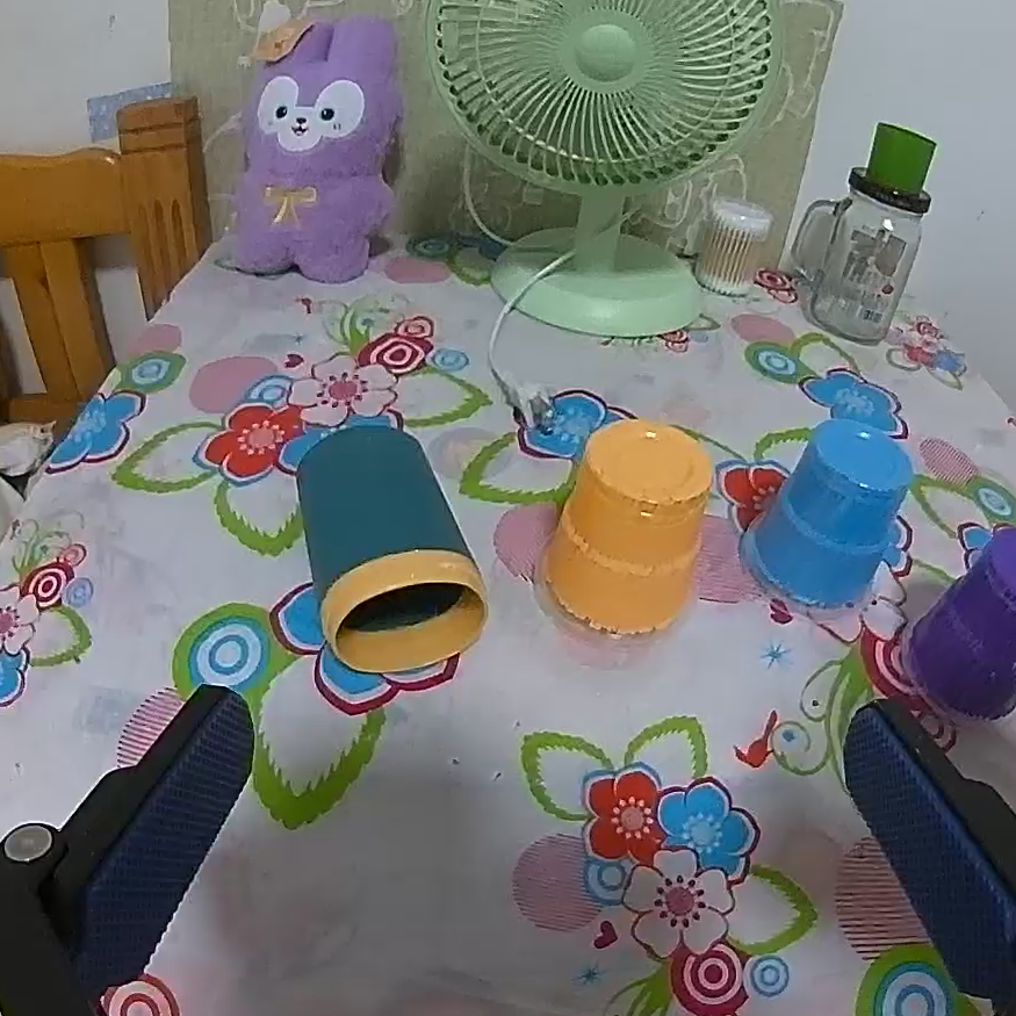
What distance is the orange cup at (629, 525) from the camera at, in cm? About 28 centimetres.
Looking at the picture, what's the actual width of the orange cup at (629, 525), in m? 0.06 metres wide.
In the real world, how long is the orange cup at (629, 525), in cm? 9 centimetres end to end.
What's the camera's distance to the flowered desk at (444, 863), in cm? I'd estimate 23 centimetres.
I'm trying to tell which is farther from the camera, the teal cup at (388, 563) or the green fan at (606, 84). My answer is the green fan.
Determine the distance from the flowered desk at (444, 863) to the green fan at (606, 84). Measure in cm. Just about 40 centimetres.
